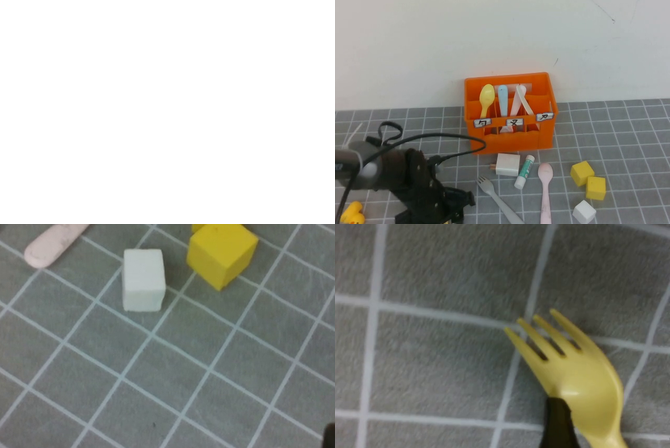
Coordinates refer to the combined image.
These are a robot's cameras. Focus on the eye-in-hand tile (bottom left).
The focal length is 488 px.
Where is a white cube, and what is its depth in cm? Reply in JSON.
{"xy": [143, 278], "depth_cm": 33.2}
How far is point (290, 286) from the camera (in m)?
0.384
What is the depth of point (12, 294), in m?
0.360
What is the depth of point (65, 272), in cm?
37.1
